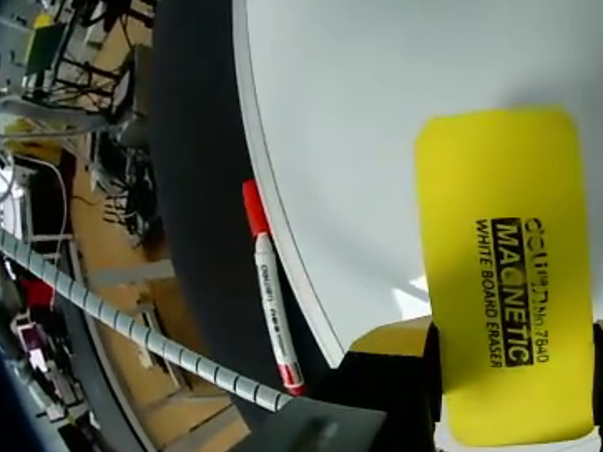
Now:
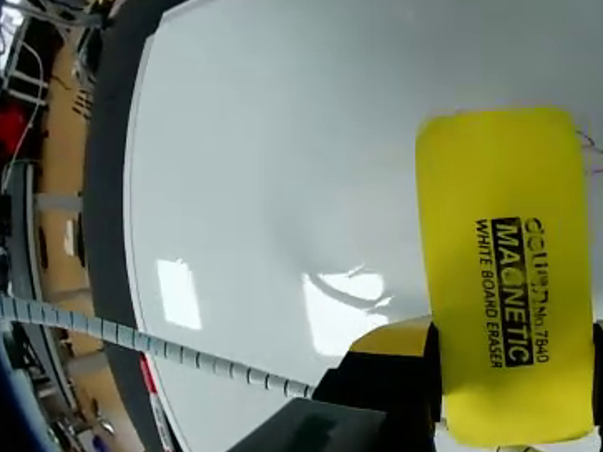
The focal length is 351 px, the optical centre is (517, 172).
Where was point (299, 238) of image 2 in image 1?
out of view
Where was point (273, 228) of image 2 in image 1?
out of view
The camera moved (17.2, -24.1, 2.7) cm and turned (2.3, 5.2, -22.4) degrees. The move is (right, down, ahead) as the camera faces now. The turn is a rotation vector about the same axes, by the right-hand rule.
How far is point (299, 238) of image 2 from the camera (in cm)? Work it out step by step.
Match in image 1: out of view, so can't triangulate
Estimated depth ≈ 17.5 cm
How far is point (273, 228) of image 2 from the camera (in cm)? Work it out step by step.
Match in image 1: out of view, so can't triangulate
Estimated depth ≈ 17.4 cm
